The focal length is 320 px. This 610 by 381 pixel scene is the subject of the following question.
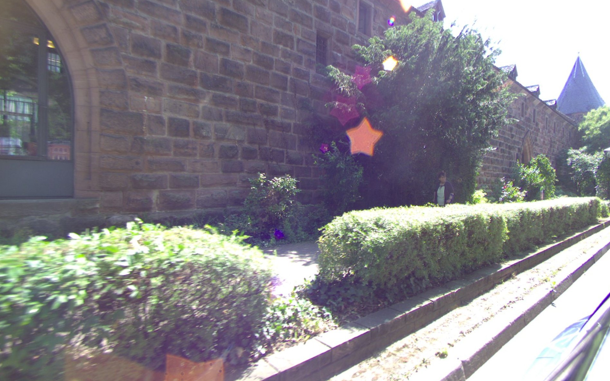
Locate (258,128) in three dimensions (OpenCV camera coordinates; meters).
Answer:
(-1.31, -1.69, 9.01)

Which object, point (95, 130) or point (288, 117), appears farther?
point (288, 117)

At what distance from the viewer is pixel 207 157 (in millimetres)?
8044

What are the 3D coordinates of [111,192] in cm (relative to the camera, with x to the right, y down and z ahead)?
(-404, 4, 660)

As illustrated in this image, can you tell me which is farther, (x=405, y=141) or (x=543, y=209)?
(x=405, y=141)

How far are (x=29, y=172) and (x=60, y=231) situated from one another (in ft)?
4.30

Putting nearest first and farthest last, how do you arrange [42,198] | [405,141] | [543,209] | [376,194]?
[42,198] → [543,209] → [405,141] → [376,194]

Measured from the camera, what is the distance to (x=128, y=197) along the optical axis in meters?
6.81

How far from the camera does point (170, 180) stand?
7409 millimetres

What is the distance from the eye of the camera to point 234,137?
334 inches

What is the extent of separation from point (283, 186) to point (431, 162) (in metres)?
6.16

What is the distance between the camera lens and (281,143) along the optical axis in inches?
377

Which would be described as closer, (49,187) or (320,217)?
(49,187)

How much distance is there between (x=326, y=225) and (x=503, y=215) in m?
4.39

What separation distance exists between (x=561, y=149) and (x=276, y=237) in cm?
4031

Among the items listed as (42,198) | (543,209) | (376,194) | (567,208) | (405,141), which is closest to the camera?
(42,198)

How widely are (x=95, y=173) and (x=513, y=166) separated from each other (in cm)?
2700

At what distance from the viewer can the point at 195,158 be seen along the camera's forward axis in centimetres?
780

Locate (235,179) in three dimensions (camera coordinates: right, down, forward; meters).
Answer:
(-1.86, -0.30, 8.58)

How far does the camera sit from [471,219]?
4.29 meters

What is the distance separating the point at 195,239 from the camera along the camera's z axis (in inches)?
278

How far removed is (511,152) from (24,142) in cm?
2731

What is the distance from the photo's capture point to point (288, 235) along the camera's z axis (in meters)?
7.30
